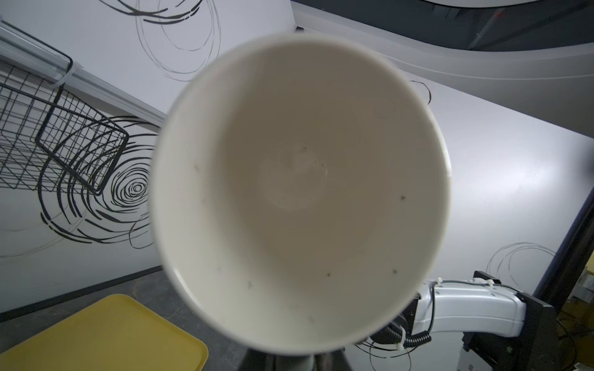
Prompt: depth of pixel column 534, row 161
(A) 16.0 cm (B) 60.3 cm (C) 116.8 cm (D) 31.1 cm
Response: B

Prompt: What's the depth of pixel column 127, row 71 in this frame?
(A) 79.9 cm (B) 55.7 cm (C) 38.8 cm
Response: C

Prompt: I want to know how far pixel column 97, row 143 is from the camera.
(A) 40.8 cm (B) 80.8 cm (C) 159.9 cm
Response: A

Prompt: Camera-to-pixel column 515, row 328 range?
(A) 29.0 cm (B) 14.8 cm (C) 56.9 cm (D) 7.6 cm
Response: A

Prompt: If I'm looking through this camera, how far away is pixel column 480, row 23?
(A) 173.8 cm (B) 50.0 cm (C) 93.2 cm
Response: A

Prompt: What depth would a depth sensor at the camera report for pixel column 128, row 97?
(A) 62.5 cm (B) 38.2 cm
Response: B

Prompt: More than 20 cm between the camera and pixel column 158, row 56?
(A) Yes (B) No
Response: A

